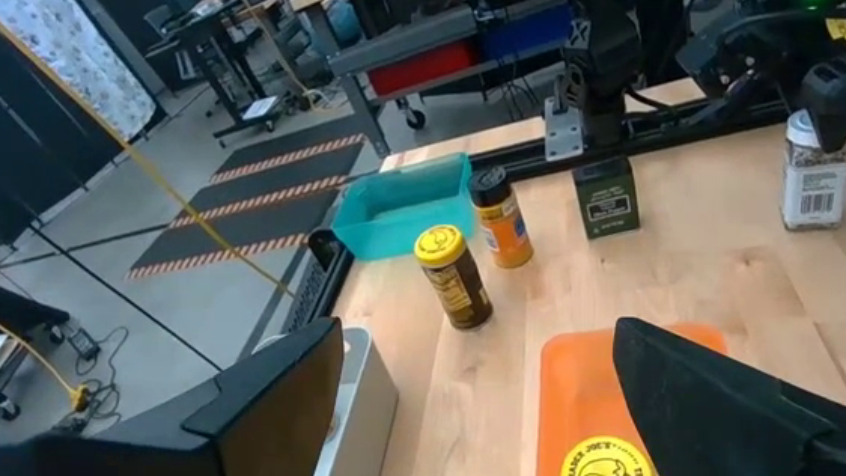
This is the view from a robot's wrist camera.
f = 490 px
the lid at (x=489, y=189) lateral offset from jaws (centimetres; use signs: + is left) ... -4.4
the yellow-lidded jar at (x=443, y=255) offset from gripper (L/R) (centimetres; count left as positive) ... 0.5
